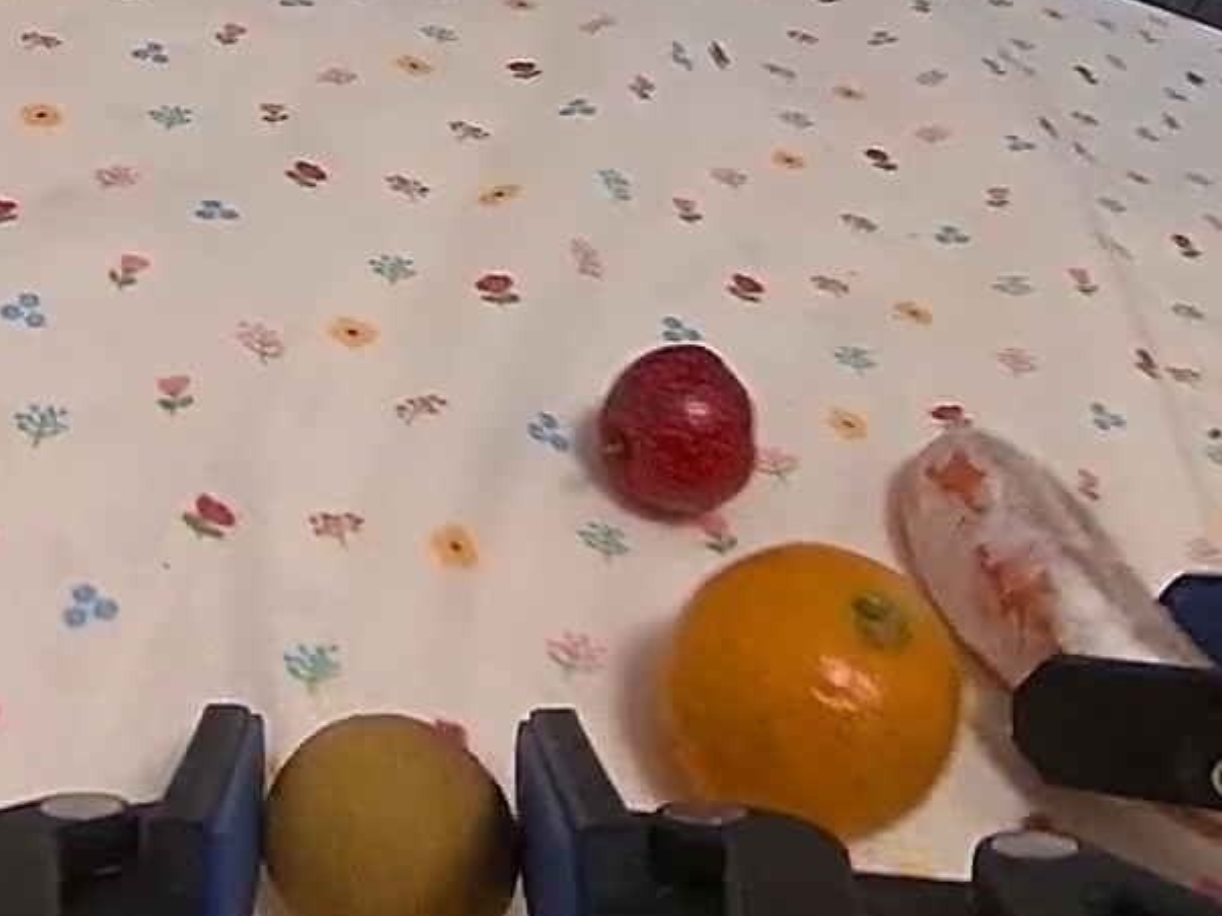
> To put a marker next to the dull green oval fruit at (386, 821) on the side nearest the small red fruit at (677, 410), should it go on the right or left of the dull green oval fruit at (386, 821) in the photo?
right
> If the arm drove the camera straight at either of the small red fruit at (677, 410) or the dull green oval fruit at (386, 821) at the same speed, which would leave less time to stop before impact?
the dull green oval fruit
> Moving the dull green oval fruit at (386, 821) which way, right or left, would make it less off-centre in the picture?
right
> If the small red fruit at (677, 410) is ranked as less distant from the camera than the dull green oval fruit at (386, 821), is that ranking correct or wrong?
wrong
